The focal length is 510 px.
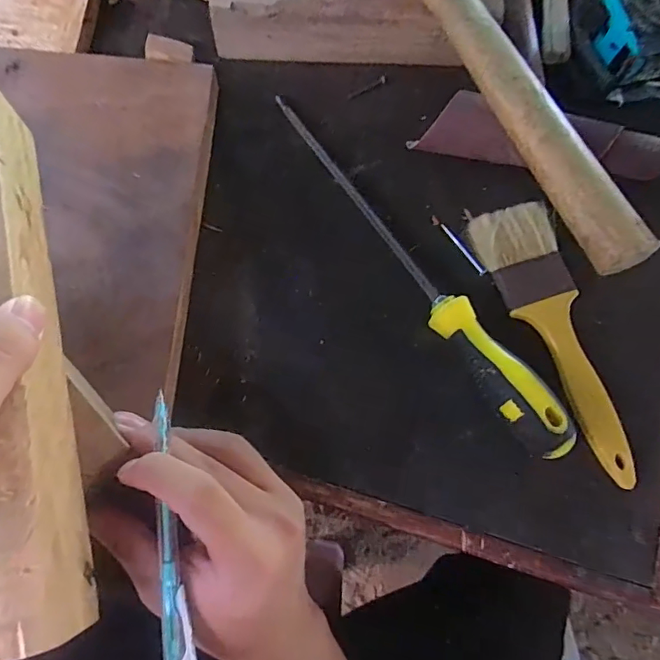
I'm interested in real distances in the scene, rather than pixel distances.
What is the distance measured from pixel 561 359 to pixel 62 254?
0.296 meters

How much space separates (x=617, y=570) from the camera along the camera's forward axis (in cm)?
28.6

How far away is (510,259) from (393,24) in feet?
0.569

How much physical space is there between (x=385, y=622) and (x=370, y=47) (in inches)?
23.84

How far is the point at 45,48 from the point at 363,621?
26.12 inches

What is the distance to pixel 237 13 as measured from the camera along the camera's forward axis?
1.094 ft

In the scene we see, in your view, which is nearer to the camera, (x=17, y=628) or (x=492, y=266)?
(x=17, y=628)

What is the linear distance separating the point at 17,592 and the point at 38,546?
0.050 feet

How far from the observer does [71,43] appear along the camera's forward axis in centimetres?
34.5

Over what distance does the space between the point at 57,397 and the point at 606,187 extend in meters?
0.281

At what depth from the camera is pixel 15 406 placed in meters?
0.195

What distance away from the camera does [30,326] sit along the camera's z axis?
0.662 ft

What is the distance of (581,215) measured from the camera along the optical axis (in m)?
0.263

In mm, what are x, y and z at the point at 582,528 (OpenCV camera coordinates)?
(144, 113, 294)

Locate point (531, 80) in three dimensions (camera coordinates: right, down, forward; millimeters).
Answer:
(109, -136, 279)

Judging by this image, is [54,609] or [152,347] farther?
[152,347]

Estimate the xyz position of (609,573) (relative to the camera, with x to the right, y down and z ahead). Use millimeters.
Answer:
(155, 135, 285)

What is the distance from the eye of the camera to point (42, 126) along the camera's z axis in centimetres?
31.0

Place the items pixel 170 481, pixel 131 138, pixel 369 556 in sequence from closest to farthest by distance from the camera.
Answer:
1. pixel 170 481
2. pixel 131 138
3. pixel 369 556

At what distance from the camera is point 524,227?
0.323 metres

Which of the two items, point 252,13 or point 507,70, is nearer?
point 507,70

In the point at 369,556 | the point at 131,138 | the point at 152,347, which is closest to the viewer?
the point at 152,347

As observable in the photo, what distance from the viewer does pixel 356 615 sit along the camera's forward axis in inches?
25.28
